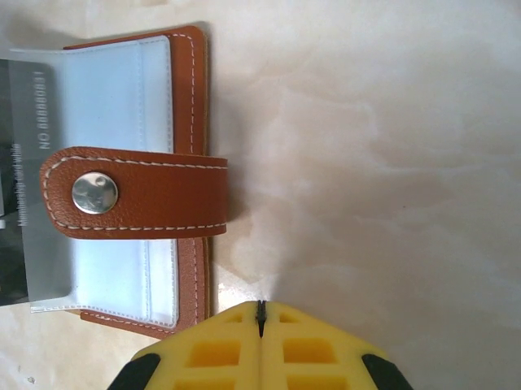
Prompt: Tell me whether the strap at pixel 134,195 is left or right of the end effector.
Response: left

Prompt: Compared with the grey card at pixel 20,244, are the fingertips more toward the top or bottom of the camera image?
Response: bottom

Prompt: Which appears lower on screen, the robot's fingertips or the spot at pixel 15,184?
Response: the robot's fingertips

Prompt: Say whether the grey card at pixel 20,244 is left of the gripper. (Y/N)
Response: Y

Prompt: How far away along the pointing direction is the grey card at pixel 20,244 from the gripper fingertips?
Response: 2.8 cm

